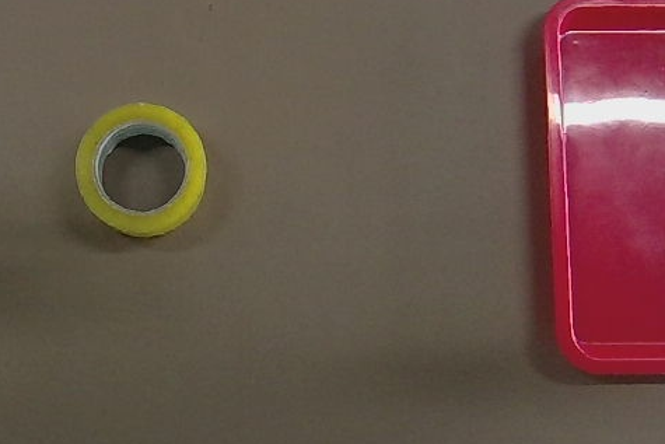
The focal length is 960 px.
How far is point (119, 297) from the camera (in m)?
0.849
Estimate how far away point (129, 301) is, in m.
0.848
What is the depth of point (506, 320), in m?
0.847
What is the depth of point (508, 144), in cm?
86.2
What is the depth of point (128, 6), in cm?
87.9
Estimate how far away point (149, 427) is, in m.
0.838
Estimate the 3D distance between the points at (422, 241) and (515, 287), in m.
0.092
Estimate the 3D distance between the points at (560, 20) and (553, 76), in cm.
4.9
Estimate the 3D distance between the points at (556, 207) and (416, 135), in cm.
13.6
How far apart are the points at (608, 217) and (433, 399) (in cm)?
22.4
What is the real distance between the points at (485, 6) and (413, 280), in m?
0.262
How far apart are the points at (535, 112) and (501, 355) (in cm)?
22.0
